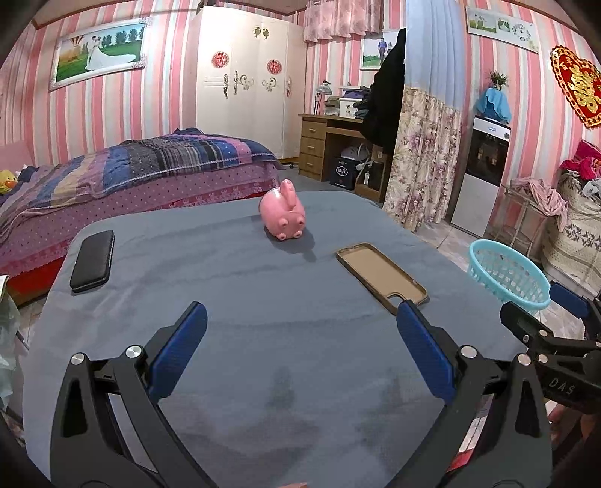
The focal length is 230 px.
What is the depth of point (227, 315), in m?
0.251
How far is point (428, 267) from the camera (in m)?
0.355
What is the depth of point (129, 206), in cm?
88.4
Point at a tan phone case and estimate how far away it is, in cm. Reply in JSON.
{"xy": [380, 275], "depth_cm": 33.0}
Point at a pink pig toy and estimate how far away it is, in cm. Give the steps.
Location: (280, 207)
Edge pixels: (271, 189), (294, 238)
Size in pixels = sqrt((294 - 271)^2 + (238 - 189)^2) = 54 px
Physical size ≈ 9.3 cm
Depth = focal length * physical size / size in pixels = 230 * 9.3 / 54 = 39.6 cm
